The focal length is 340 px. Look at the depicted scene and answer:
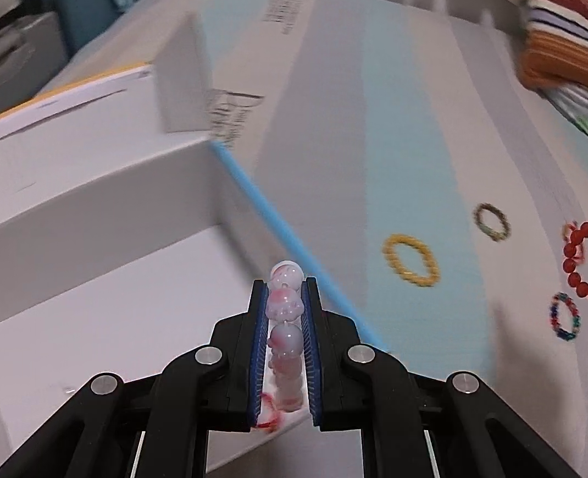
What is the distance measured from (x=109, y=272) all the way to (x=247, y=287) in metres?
0.153

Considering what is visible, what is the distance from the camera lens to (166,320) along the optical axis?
0.306 m

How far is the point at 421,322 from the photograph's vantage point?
329 millimetres

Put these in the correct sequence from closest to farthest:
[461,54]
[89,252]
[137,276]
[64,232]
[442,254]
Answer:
[64,232]
[89,252]
[137,276]
[442,254]
[461,54]

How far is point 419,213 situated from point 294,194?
16.4 centimetres

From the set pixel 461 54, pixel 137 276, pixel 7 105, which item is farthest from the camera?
pixel 461 54

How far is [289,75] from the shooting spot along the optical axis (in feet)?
2.009

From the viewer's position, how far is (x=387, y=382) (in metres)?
0.068

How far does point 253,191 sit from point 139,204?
119 mm

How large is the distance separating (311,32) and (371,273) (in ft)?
2.239

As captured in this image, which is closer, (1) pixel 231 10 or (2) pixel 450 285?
(2) pixel 450 285

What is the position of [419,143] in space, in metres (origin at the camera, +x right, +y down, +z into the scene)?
(0.207, -0.153, 0.514)

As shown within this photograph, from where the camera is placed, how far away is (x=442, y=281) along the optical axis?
1.181ft

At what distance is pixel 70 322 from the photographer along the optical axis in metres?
0.287

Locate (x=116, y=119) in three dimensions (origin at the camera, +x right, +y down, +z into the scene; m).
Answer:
(-0.261, -0.172, 0.424)

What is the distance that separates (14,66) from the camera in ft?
1.669

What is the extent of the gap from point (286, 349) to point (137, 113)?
0.457 meters

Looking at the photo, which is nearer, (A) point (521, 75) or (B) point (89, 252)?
(B) point (89, 252)

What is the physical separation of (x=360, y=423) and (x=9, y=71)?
0.900 metres

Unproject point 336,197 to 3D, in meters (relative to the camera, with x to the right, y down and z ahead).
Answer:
(0.054, -0.052, 0.422)

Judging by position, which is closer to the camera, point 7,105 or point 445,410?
point 445,410

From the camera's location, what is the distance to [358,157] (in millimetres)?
476

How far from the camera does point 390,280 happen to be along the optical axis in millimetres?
356
